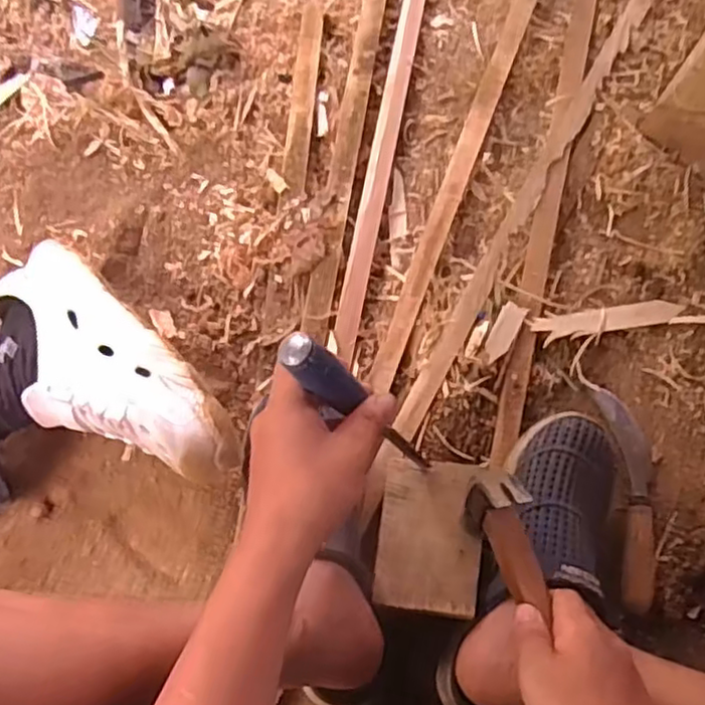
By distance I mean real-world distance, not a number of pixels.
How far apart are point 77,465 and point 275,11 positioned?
0.519 m

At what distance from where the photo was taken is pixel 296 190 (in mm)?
710

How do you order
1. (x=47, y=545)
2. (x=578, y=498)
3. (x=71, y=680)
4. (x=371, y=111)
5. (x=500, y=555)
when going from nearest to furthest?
(x=71, y=680), (x=500, y=555), (x=578, y=498), (x=47, y=545), (x=371, y=111)

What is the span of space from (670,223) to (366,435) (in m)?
0.466

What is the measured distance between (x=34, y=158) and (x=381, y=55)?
0.373 m

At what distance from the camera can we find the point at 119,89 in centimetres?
75.1

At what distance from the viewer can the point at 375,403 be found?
0.429 metres

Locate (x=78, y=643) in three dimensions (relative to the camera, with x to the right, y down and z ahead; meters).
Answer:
(-0.155, 0.165, 0.382)

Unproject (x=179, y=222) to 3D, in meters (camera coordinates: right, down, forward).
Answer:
(-0.172, -0.127, 0.710)

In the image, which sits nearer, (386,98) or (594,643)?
(594,643)

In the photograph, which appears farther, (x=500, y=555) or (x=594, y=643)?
(x=500, y=555)

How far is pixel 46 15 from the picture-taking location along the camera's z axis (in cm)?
79.5

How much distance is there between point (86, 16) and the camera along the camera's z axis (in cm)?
79.4

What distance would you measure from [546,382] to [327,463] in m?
0.336

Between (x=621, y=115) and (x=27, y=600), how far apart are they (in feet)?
2.238

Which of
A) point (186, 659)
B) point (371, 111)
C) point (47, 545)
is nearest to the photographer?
point (186, 659)

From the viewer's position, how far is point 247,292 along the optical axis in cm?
67.0

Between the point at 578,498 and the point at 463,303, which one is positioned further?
the point at 463,303

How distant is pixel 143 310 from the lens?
0.695m

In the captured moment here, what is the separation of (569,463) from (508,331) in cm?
14.7

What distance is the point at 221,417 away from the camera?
522mm

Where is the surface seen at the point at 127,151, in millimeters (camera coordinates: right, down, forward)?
(-229, -202, 733)

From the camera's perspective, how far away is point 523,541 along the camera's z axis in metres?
0.465
